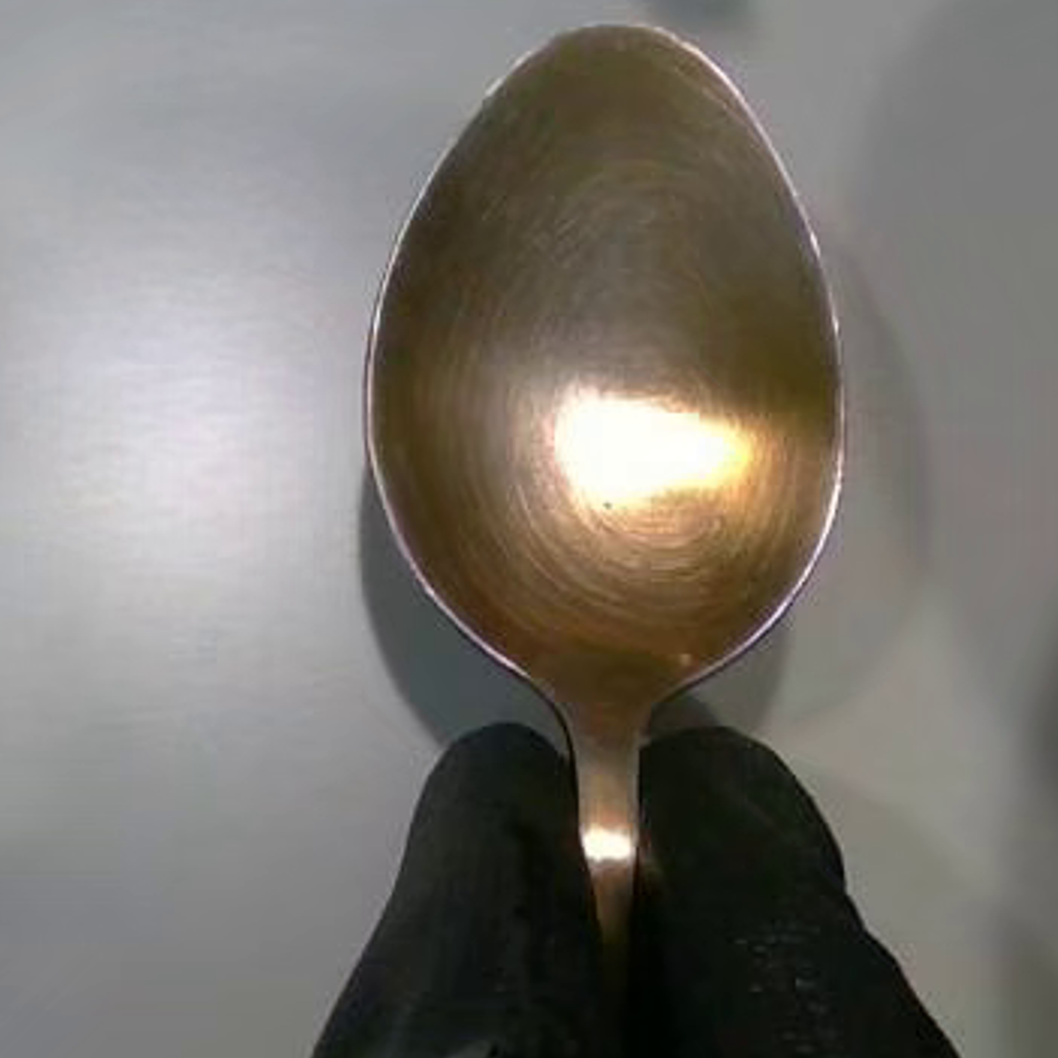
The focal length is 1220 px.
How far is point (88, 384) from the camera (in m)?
0.122
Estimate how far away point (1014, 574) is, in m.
0.124
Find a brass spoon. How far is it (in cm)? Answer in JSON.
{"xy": [601, 339], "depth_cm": 10.8}
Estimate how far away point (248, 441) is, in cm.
12.2
